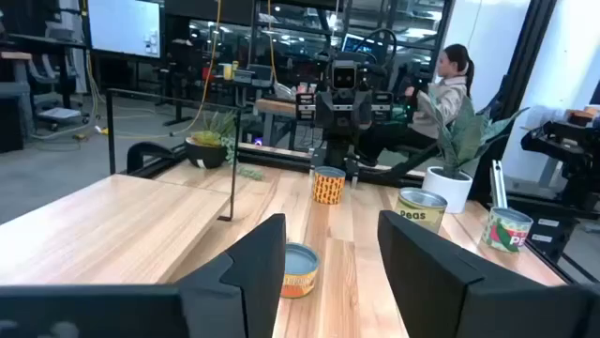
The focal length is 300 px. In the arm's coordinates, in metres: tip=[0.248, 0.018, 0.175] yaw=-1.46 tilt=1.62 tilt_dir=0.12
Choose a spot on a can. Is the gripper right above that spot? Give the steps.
Can: pixel (422, 205)
Where the gripper would land: below the picture
Gap right in the picture ~ 0.164 m
Gap up in the picture ~ 0.279 m
Picture right, in the arm's axes = (cos(yaw), sin(yaw)) = (cos(-1.46), sin(-1.46)) = (0.111, -0.994)
Picture up, in the arm's axes = (-sin(yaw), cos(yaw)) = (0.994, 0.111)
Move = gap right * picture right + gap up * picture up = 0.164 * (0.111, -0.994) + 0.279 * (0.994, 0.111) = (0.296, -0.132) m
Goal = tip + move = (0.248, 0.018) + (0.296, -0.132) = (0.544, -0.114) m
Length of the move = sqrt(0.296**2 + (-0.132)**2) = 0.324 m
Lined up (within 0.02 m)? 0.324 >= 0.02, so no
